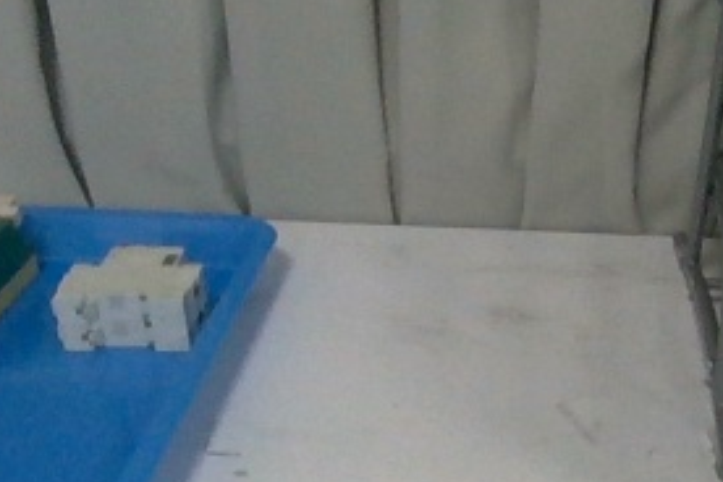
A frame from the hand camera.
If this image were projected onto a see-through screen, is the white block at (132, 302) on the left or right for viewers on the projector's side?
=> left
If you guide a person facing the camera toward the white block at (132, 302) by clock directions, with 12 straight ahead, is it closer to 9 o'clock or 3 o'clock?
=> 3 o'clock
